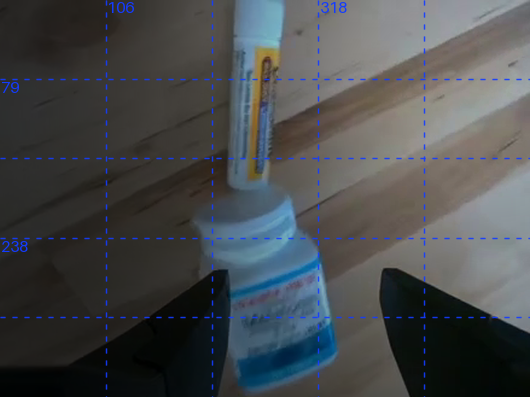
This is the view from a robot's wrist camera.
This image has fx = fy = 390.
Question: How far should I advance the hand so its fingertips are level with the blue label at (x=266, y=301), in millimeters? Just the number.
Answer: 34

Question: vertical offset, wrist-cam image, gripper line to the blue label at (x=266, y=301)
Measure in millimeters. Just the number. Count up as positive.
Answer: -27

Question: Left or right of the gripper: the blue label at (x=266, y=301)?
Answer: left

